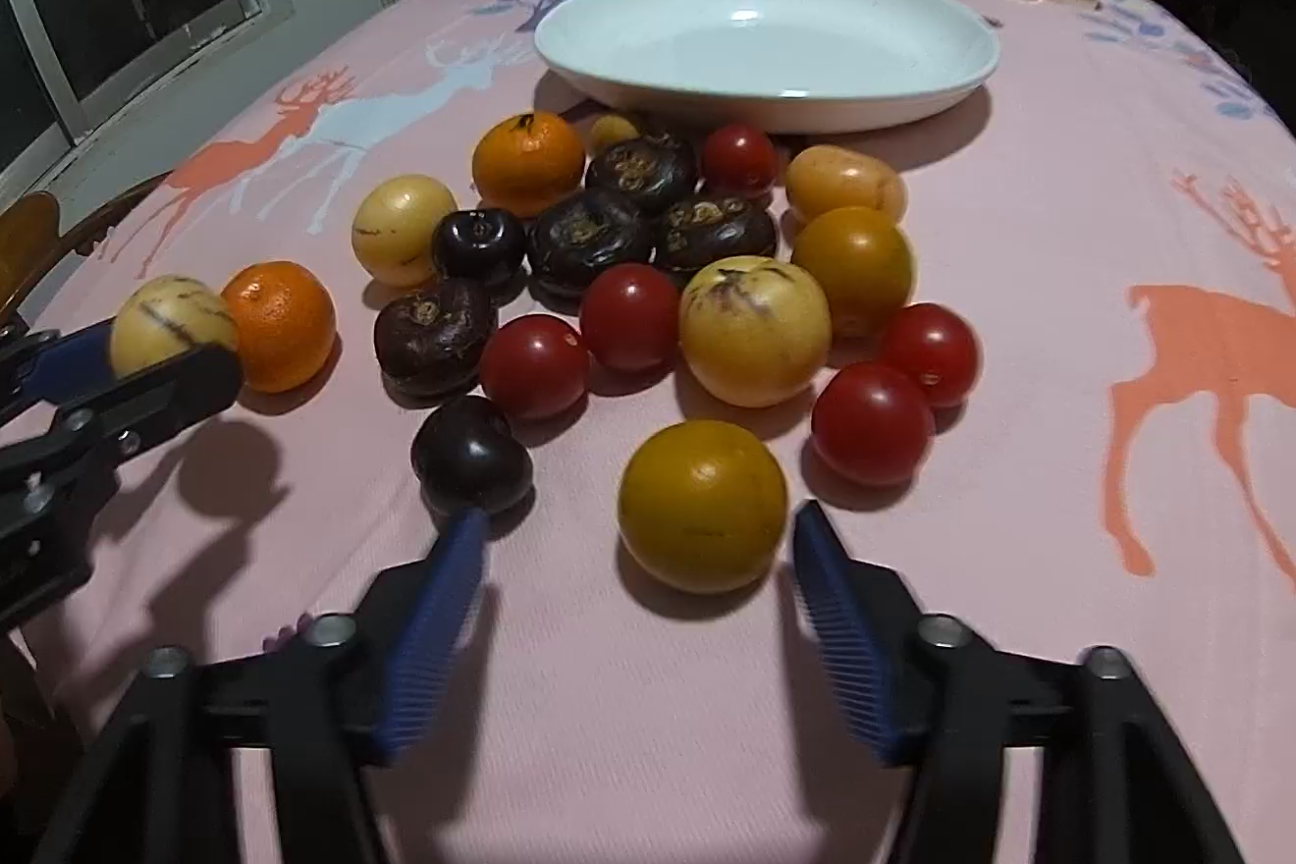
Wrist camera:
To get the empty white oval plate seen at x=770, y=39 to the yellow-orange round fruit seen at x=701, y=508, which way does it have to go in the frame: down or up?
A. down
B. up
A.
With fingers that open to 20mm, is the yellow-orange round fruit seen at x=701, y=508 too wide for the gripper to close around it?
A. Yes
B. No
A.
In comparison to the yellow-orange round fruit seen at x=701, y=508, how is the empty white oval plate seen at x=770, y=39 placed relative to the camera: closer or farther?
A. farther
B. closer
A.
